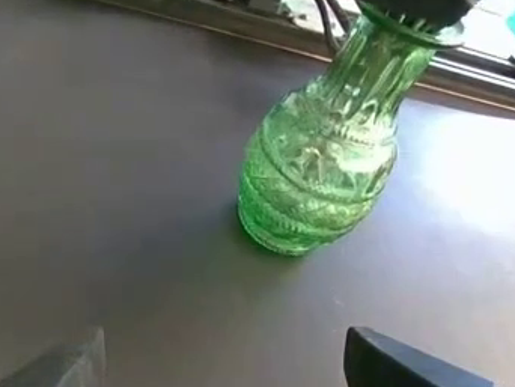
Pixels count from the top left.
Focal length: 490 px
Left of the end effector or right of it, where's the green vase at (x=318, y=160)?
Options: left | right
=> right
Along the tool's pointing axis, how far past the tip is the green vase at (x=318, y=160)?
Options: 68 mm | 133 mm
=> 133 mm
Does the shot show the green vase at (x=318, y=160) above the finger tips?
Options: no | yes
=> yes
